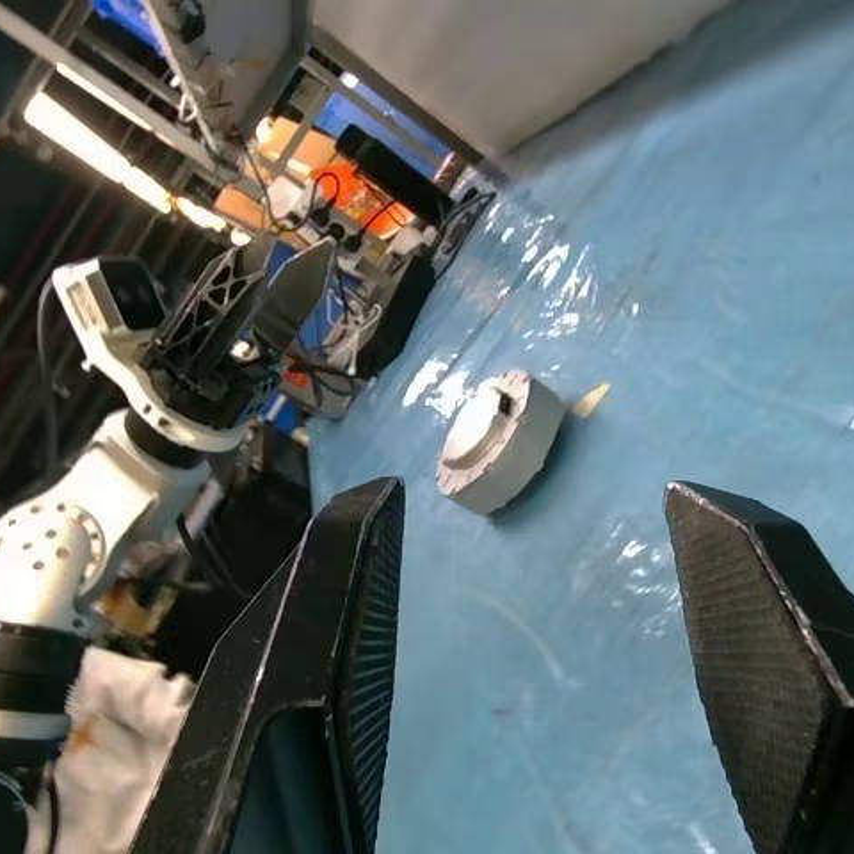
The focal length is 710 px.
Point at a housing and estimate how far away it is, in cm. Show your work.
Location: (499, 447)
Endpoints: (462, 504), (536, 378)
Apparent size = sqrt((536 - 462)^2 + (504 - 378)^2) = 146 px
Real size: about 8.4 cm
Distance from the camera = focal length * real size / apparent size = 710 * 8.4 / 146 = 40.8 cm
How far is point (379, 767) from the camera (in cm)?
7.5
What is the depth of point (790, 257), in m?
0.319
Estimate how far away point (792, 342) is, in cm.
28.5
